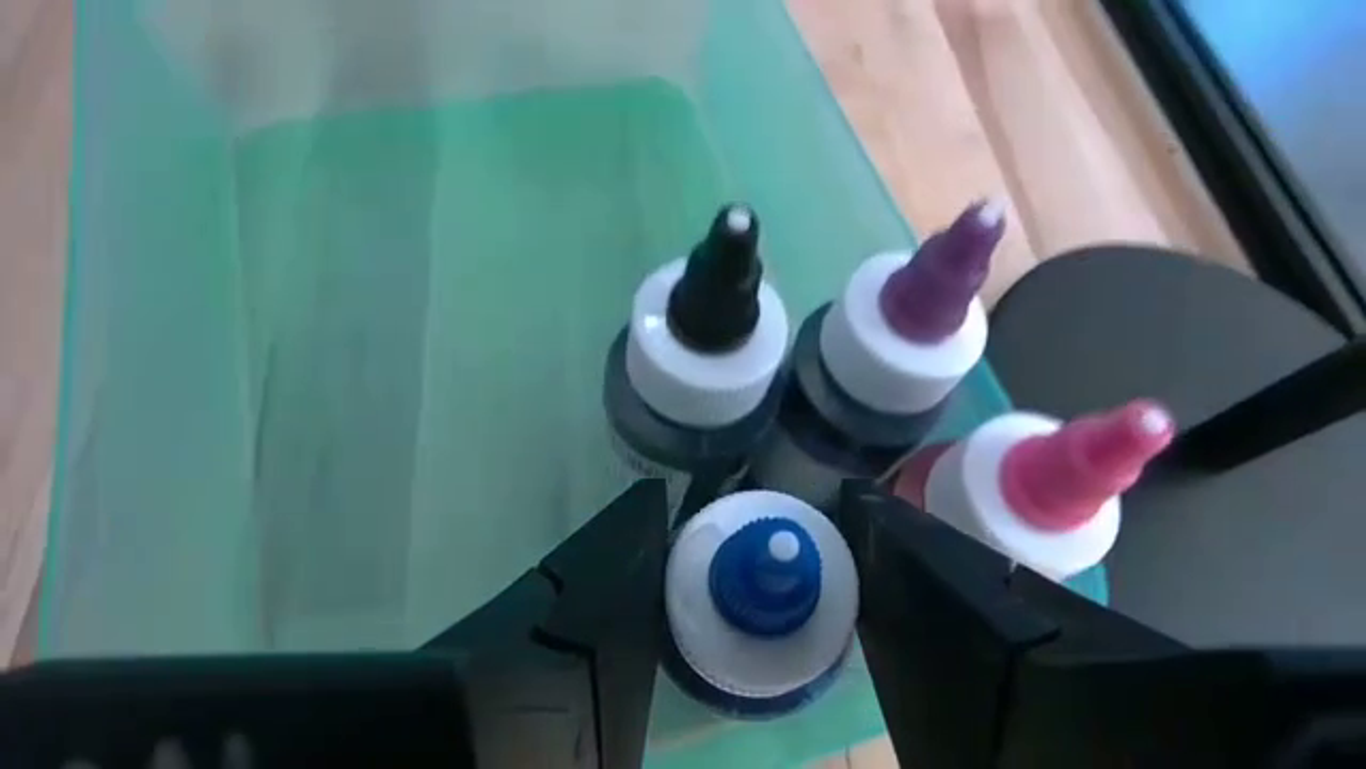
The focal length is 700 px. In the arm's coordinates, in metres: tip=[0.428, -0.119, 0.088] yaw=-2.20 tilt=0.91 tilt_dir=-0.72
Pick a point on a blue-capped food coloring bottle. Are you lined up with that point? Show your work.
Blue-capped food coloring bottle: pixel (760, 586)
Where the gripper would land if lowered straight down: (694, 631)
Gap right in the picture ≈ -0.005 m (measured parallel to the ground, though from here the point appears right of the landing spot)
Gap up in the picture ≈ -0.019 m (measured parallel to the ground, though from here the point appears above the landing spot)
Picture right, in the arm's axes = (cos(yaw), sin(yaw)) = (cos(-2.20), sin(-2.20)) = (-0.589, -0.808)
Picture up, in the arm's axes = (-sin(yaw), cos(yaw)) = (0.808, -0.589)
Move = gap right · picture right + gap up · picture up = -0.005 · (-0.589, -0.808) + (-0.019) · (0.808, -0.589) = (-0.012, 0.015) m
Target = tip + move = (0.428, -0.119) + (-0.012, 0.015) = (0.416, -0.104) m
Length of the move = √((-0.012)² + 0.015²) = 0.019 m
Lined up (within 0.02 m)? 0.019 < 0.02, so yes
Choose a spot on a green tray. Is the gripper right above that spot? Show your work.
Green tray: pixel (321, 321)
Where the gripper would land if lowered straight down: (694, 631)
Gap right in the picture ≈ -0.117 m
Gap up in the picture ≈ 0.086 m
Picture right, in the arm's axes = (cos(yaw), sin(yaw)) = (cos(-2.20), sin(-2.20)) = (-0.589, -0.808)
Picture up, in the arm's axes = (-sin(yaw), cos(yaw)) = (0.808, -0.589)
Move = gap right · picture right + gap up · picture up = -0.117 · (-0.589, -0.808) + 0.086 · (0.808, -0.589) = (0.138, 0.044) m
Target = tip + move = (0.428, -0.119) + (0.138, 0.044) = (0.566, -0.075) m
Length of the move = √(0.138² + 0.044²) = 0.145 m
Lined up (within 0.02 m)? 0.145 ≥ 0.02, so no
